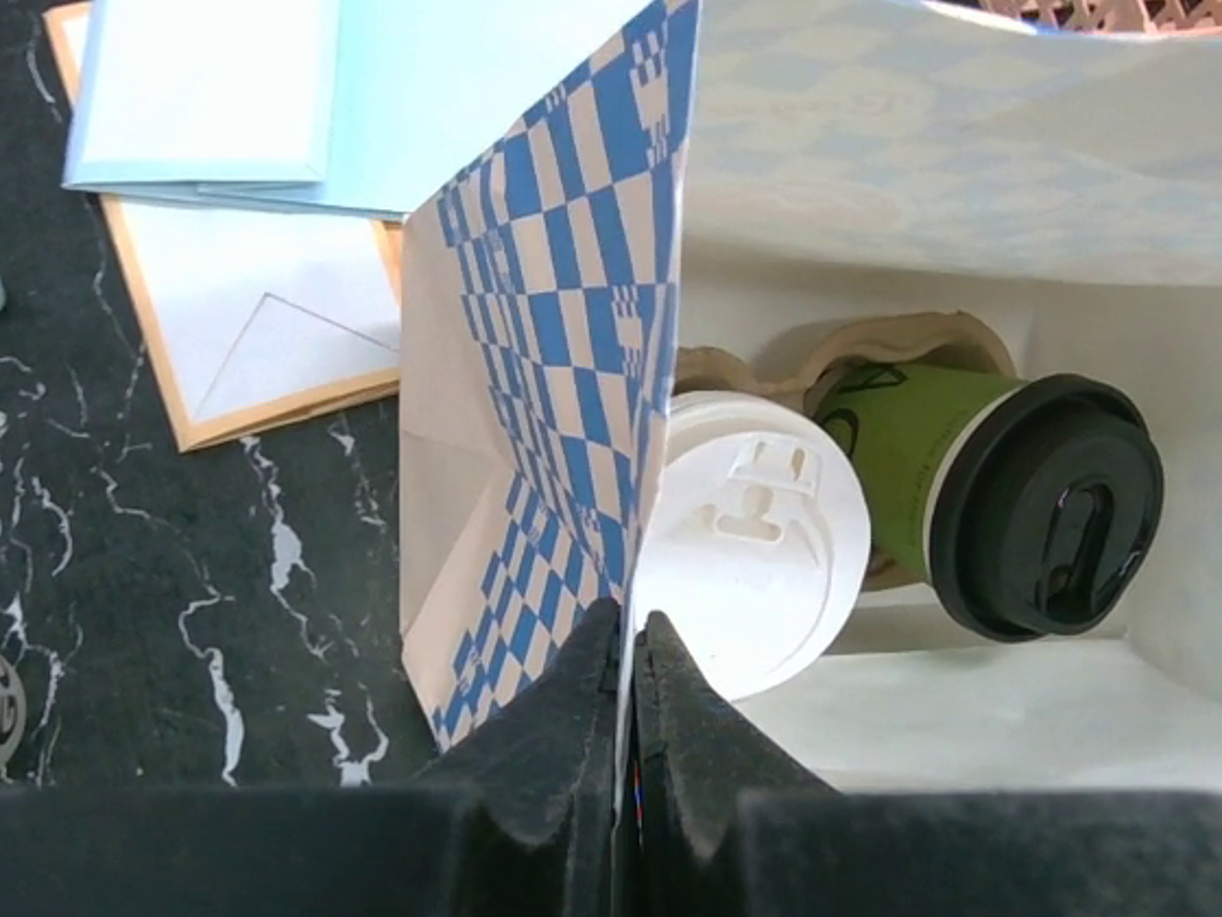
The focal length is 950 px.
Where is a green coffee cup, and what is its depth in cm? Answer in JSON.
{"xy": [1004, 463], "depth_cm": 28.4}
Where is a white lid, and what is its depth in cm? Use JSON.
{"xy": [760, 538], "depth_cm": 25.8}
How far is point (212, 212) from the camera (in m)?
0.401
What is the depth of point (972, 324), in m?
0.328
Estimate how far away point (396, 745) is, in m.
0.382
